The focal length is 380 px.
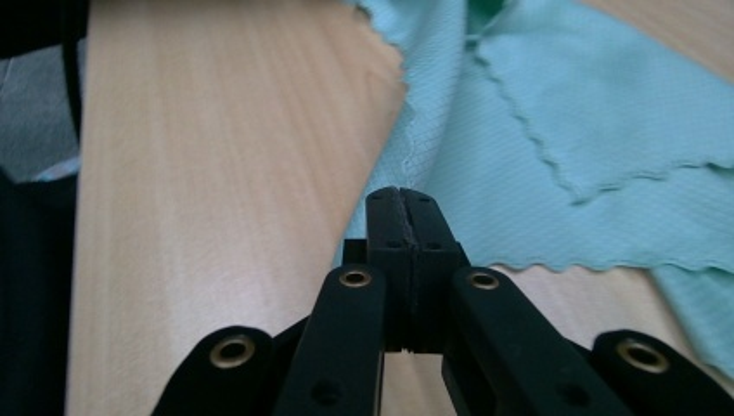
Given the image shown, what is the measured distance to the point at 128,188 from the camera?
0.158 metres

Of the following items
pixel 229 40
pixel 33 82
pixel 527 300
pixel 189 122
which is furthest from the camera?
pixel 33 82

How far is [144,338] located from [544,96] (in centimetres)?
18.9

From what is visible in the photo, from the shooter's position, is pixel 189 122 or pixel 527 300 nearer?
pixel 527 300

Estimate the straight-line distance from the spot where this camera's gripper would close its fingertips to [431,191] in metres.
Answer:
0.039

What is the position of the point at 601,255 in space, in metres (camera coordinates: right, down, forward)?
(0.081, 0.016, 0.129)

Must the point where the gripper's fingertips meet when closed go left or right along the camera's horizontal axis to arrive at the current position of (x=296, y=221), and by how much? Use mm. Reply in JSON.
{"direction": "left", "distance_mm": 35}

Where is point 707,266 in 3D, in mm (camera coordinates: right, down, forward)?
(113, 19, 124)

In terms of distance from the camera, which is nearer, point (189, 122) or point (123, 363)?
point (123, 363)

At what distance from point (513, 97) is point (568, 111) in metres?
0.025

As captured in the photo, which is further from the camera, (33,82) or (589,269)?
(33,82)

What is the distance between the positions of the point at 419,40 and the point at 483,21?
0.047m

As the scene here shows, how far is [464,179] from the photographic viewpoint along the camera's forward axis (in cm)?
15.0

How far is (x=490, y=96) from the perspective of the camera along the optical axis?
0.176 m

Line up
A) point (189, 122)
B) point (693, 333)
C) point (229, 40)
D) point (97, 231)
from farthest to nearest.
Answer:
point (229, 40) > point (189, 122) > point (97, 231) > point (693, 333)

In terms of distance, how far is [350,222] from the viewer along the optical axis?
136mm

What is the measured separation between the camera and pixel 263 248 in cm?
13.8

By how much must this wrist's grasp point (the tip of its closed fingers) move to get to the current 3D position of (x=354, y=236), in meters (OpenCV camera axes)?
(-0.013, 0.003, 0.019)

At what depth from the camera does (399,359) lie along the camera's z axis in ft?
0.368

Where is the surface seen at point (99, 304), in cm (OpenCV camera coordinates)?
(-9.3, 3.4, 13.0)

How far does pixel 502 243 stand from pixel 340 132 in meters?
0.083

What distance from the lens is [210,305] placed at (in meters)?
0.128

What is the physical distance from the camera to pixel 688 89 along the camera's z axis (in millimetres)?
171

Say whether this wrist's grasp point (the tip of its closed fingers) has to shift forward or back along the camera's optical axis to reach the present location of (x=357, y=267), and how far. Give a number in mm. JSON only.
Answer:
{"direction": "back", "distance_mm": 37}

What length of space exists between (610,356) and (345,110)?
14.6 cm

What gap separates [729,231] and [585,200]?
47mm

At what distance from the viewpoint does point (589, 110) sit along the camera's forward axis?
168 millimetres
